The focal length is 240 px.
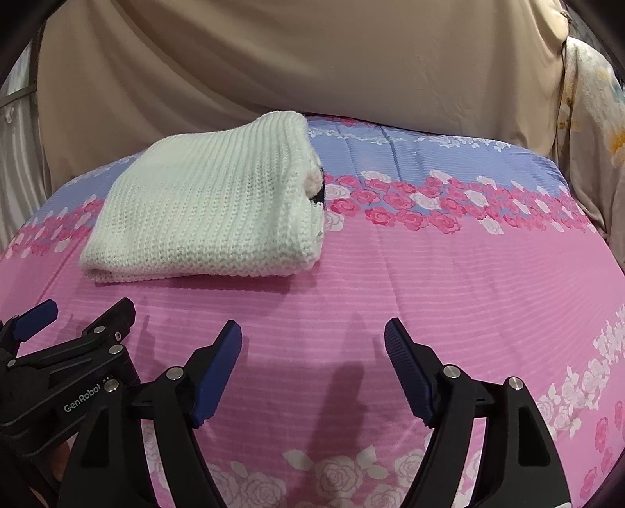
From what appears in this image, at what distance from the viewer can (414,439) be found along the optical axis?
0.089 meters

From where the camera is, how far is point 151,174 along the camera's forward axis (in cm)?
17.0

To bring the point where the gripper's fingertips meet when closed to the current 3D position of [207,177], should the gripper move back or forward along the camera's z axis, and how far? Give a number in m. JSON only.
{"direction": "forward", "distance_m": 0.038}

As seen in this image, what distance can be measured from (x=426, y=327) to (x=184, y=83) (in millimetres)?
596

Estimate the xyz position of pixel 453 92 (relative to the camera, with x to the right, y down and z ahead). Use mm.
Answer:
(289, -348, 346)

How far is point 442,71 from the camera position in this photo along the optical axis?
32.0cm

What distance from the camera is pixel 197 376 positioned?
7.1cm

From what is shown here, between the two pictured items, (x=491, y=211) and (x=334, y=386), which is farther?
(x=491, y=211)

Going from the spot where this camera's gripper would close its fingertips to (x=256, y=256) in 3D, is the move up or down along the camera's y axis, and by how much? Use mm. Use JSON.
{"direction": "up", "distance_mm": 38}

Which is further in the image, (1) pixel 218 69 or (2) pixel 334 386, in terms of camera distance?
(1) pixel 218 69

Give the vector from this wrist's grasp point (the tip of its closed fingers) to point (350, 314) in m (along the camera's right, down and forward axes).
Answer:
(0.022, -0.003, 0.015)

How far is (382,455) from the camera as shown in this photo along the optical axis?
8.5 centimetres

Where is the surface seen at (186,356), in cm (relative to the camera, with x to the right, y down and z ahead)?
(-7.8, 5.9, 12.5)

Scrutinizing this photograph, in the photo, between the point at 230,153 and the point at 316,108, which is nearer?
the point at 230,153

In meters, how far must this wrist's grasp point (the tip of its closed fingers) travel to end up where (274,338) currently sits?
0.026

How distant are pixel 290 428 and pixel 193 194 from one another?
162mm

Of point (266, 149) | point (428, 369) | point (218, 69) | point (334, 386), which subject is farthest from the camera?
point (218, 69)

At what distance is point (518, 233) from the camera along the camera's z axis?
210 millimetres

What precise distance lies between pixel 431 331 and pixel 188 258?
15.8 centimetres

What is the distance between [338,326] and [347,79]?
446 mm

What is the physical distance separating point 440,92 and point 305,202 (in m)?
0.464

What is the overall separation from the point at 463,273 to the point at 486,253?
0.048 meters

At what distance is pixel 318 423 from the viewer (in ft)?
0.326

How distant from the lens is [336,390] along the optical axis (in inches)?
4.40

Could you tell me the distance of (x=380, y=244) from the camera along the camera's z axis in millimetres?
192

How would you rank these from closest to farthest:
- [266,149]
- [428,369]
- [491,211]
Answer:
[428,369] → [266,149] → [491,211]

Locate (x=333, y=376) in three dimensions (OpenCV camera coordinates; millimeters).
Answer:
(10, 62, 117)
